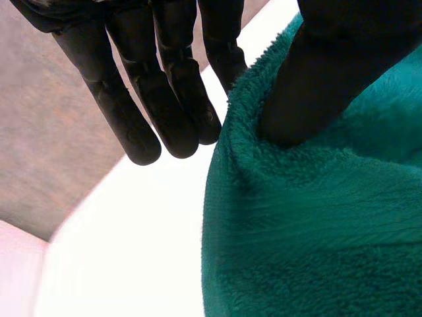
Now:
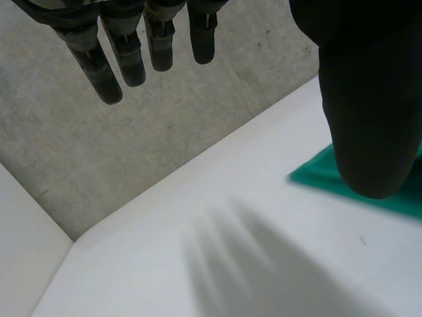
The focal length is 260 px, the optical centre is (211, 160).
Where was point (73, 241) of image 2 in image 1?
[46, 241]
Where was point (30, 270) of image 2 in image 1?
[9, 284]
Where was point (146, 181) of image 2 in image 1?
[107, 161]
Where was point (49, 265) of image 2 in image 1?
[28, 272]
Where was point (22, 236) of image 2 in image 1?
out of view
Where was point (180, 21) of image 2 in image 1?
out of view
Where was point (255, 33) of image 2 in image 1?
out of view
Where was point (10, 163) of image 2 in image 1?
out of view
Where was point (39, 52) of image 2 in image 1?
out of view
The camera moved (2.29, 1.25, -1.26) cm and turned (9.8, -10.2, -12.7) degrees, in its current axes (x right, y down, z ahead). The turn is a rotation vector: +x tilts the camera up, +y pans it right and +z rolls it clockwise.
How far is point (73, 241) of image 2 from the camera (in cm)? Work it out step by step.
Same point in image 1: (46, 241)
Lens distortion: small
Without the rotation = (46, 241) rotated by (-9.8, 10.2, 12.7) degrees = (80, 249)
Shift in y = 249 − 241 = 8 px, too small to triangulate
Depth by eye ≈ 63.4 cm
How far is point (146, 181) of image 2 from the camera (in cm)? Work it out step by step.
Same point in image 1: (107, 161)
Lens distortion: small
Without the rotation = (107, 161) rotated by (-9.8, 10.2, 12.7) degrees = (154, 187)
Shift in x = 154 − 146 = 8 px, too small to triangulate
Depth by eye ≈ 66.1 cm
